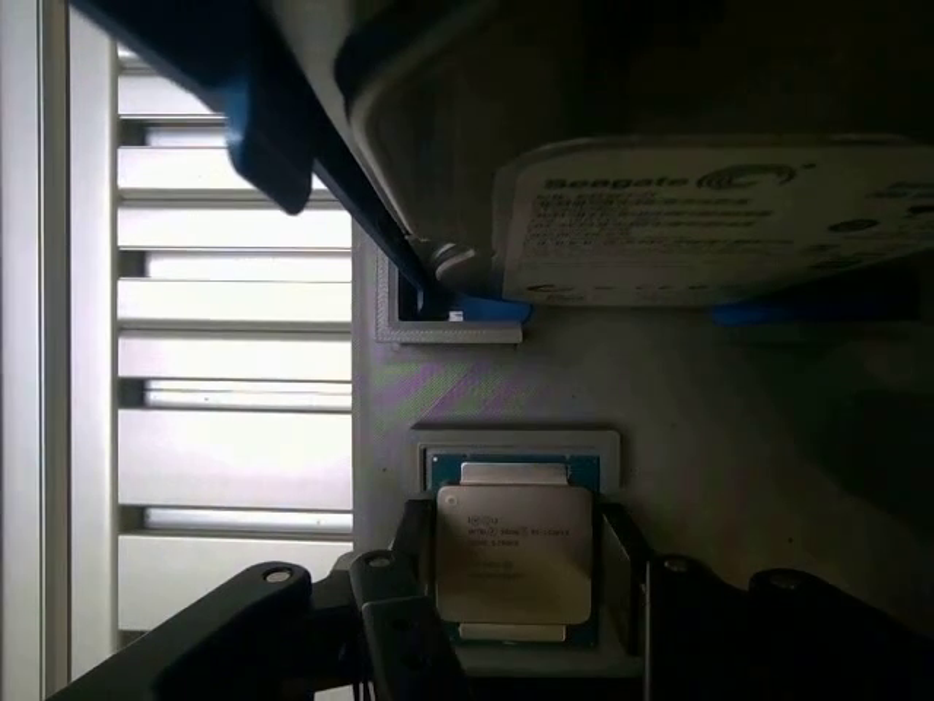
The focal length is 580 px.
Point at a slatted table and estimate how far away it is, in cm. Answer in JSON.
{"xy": [235, 454], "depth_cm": 17.7}
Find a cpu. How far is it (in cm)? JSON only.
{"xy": [514, 545], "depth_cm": 15.1}
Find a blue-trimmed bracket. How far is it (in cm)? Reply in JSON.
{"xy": [279, 139], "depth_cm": 4.1}
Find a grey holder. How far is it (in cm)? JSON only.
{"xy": [482, 383], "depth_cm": 16.5}
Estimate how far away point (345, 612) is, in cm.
9.7
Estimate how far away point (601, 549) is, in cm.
14.9
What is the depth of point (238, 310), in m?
0.18
